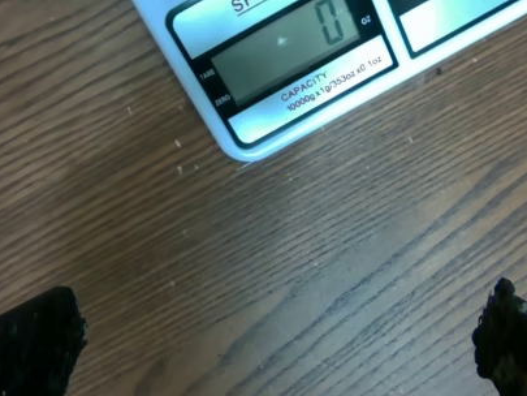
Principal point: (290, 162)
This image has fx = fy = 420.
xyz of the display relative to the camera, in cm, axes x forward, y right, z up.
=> (15.1, -0.3, 4.0)
